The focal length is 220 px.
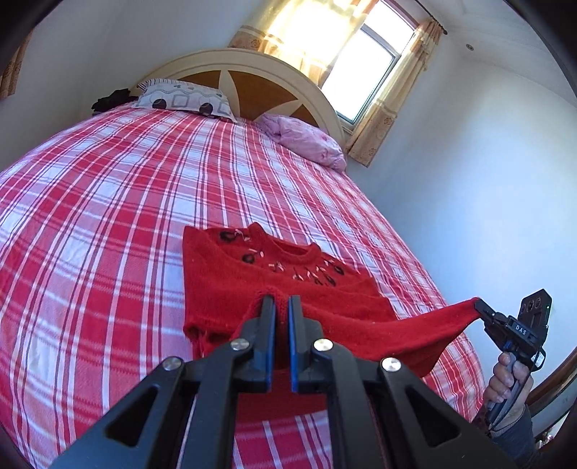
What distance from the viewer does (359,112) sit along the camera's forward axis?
1628 mm

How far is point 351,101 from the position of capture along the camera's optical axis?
1571 mm

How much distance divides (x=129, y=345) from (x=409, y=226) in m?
2.097

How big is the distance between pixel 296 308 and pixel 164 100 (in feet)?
3.987

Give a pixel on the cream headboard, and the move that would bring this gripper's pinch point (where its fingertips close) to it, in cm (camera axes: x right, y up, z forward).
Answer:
(251, 68), offset (-21.6, 128.9, 104.2)

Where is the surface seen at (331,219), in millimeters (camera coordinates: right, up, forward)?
(157, 85, 693)

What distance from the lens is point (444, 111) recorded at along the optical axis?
1.450m

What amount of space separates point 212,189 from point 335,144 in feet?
4.192

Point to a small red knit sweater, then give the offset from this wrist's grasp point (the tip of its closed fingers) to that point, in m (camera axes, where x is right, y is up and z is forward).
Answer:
(230, 278), offset (-0.070, -0.010, 0.162)

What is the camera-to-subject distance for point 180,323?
9.00 inches

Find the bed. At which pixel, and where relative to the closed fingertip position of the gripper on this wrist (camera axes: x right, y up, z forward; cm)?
(107, 202), offset (-30.8, 11.1, 16.2)

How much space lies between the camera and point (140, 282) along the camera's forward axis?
0.777 feet

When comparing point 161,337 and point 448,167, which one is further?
point 448,167

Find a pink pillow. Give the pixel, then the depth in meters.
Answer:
(305,141), 1.206 meters

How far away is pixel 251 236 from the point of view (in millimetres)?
398

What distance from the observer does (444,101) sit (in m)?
1.433

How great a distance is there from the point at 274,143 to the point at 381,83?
1284 millimetres

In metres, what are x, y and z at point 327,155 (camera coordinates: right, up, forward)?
(0.292, 0.582, 1.319)

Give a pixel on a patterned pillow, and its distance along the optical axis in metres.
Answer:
[184, 97], 0.881 metres

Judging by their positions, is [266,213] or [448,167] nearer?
[266,213]

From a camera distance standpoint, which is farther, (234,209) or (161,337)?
(234,209)

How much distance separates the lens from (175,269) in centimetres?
28.1
